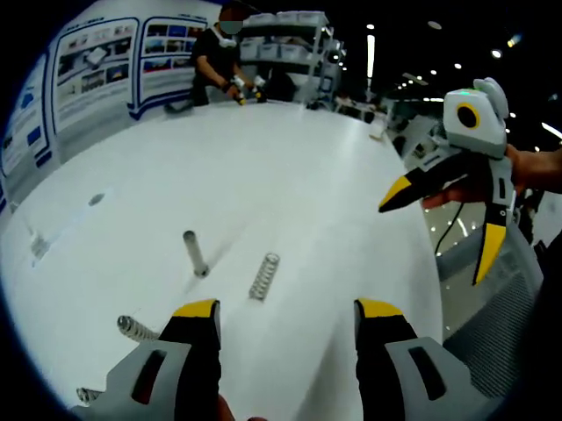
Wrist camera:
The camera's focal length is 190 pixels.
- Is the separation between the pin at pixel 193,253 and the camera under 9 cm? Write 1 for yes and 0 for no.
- 0
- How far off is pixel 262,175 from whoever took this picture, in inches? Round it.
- Approx. 13 in
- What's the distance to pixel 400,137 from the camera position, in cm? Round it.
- Approx. 100 cm
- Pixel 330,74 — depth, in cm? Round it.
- Approx. 240 cm
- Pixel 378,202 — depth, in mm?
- Approx. 336 mm
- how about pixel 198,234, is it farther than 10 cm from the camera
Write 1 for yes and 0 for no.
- 1
